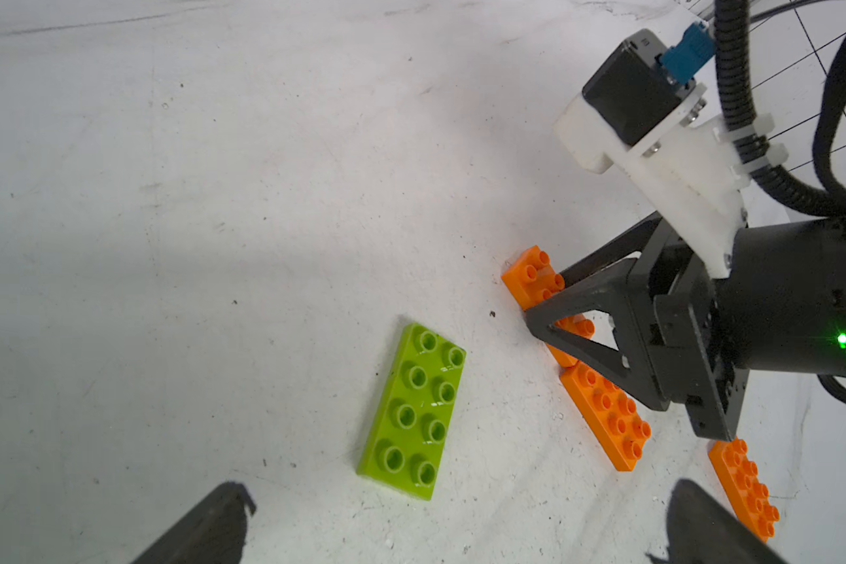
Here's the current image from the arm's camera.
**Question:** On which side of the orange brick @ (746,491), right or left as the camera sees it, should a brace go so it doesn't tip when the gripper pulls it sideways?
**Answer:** left

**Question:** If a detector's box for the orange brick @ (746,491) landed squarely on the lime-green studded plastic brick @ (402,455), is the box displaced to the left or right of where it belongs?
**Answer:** left

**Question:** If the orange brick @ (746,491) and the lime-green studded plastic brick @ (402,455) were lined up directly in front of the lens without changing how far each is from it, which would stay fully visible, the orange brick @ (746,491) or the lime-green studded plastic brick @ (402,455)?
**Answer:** the lime-green studded plastic brick

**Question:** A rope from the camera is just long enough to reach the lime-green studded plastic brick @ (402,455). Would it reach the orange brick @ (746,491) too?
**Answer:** no

